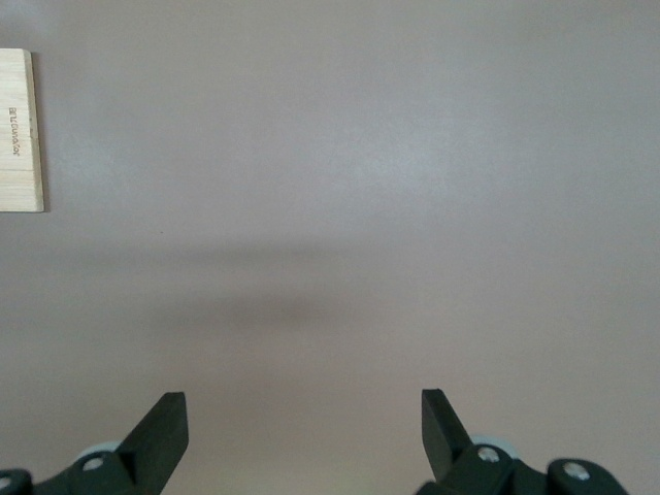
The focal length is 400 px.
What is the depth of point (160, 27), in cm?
58.3
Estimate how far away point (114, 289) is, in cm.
64.1
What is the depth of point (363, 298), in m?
0.633
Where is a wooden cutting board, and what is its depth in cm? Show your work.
Position in the image: (22, 193)
Endpoints: (21, 50), (21, 210)
Size in the image = 210 - 50 = 160 px
Actual size: about 23.3 cm
Depth = focal length * actual size / size in the image = 400 * 23.3 / 160 = 58.2 cm
